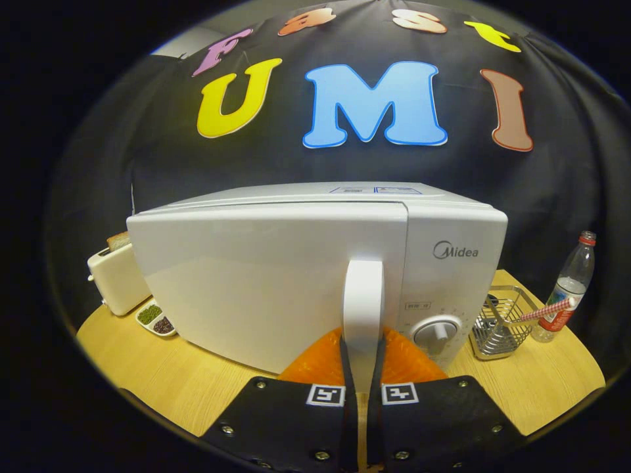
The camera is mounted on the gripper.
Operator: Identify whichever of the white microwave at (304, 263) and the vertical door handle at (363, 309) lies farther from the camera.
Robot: The white microwave is more distant.
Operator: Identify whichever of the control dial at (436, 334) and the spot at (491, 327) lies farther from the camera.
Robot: The spot at (491, 327) is more distant.
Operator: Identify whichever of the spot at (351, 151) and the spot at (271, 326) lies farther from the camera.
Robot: The spot at (351, 151) is more distant.
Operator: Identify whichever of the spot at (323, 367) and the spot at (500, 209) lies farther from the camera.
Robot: The spot at (500, 209) is more distant.
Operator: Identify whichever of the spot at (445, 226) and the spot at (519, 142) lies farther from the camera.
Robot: The spot at (519, 142) is more distant.
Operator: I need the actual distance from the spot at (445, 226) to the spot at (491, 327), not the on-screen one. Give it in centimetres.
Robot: Best guess: 23.4 cm.
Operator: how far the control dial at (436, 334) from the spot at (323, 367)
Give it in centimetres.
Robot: I get 9.3 cm.
